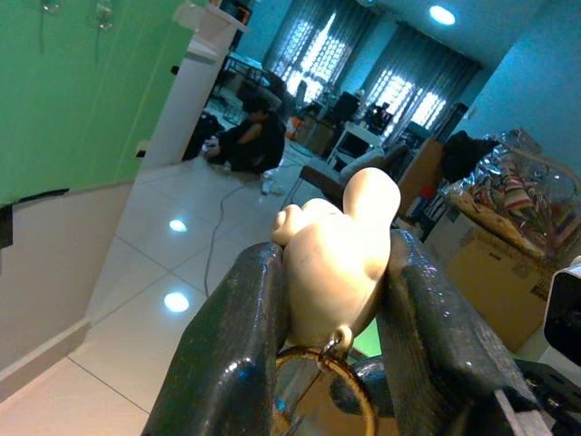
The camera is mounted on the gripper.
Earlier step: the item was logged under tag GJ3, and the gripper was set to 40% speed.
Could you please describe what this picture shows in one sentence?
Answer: Two dark gripper fingers hold a cream, foot-shaped charm with a metal ring attached, in a tilted view of a cluttered room where a person in dark clothes is sitting on the floor.
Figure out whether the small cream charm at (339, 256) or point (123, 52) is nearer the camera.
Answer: The small cream charm at (339, 256).
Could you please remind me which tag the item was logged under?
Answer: Tag GJ3
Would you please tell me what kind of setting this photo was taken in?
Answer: It was taken indoors, in a cluttered room with a pale tiled floor and curtained windows.
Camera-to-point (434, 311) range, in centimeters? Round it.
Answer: 6cm.
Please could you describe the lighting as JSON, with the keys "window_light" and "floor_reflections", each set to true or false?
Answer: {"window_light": true, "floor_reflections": true}
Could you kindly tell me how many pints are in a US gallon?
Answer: There are 8 US pints in a US gallon.
